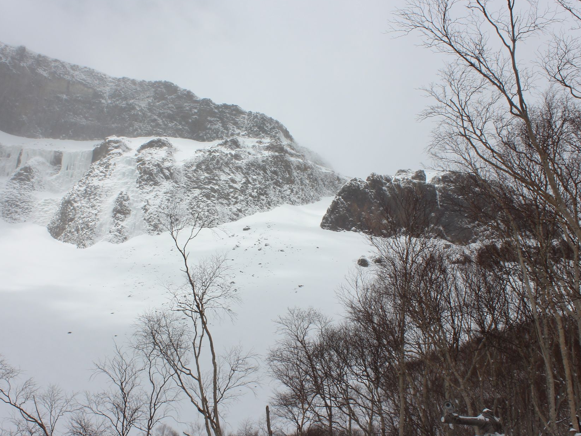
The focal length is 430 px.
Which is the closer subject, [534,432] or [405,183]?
[534,432]

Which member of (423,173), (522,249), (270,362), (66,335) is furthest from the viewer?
(423,173)

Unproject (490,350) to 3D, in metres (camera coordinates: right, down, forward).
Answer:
(5.85, 3.93, 13.51)

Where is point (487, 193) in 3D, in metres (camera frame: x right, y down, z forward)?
(3.66, -0.47, 8.51)

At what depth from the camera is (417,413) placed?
1294 cm

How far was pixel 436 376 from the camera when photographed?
51.8 ft

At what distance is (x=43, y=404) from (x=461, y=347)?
78.1 feet

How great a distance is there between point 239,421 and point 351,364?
11802 mm

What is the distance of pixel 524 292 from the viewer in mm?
13752

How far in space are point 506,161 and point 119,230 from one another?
6025cm

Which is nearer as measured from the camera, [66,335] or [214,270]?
[214,270]

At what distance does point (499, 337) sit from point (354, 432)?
12519mm

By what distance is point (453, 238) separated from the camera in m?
15.9

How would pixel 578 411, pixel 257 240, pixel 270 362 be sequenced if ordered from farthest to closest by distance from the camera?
pixel 257 240, pixel 270 362, pixel 578 411

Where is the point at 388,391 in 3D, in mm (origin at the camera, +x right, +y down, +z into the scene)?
(3368, 6091, 15612)

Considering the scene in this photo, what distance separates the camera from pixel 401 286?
33.2 feet

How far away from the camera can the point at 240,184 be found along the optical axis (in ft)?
243

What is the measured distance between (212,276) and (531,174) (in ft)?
23.5

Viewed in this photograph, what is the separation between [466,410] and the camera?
12729mm

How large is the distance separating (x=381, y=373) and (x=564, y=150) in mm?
8374

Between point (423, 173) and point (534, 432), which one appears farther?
point (423, 173)

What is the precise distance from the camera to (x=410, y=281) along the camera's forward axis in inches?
402

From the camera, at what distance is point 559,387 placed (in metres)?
18.5
